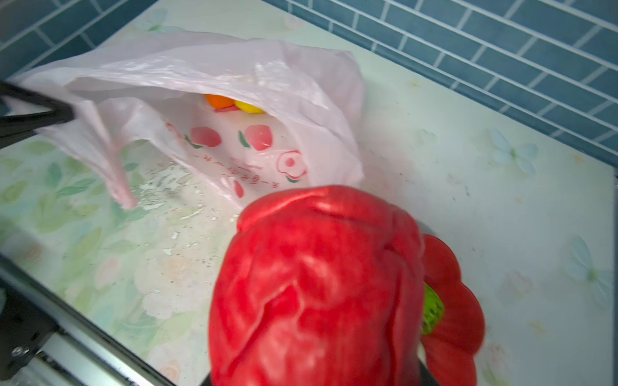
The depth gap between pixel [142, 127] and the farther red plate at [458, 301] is 6 cm.
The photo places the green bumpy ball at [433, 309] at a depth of 29 cm.
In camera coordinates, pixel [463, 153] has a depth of 46 cm.
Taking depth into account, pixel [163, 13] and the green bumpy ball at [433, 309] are 82 cm apart.
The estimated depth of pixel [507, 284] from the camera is 37 cm.
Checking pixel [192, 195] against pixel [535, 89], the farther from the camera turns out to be pixel [535, 89].
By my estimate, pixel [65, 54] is 49 cm from the camera.
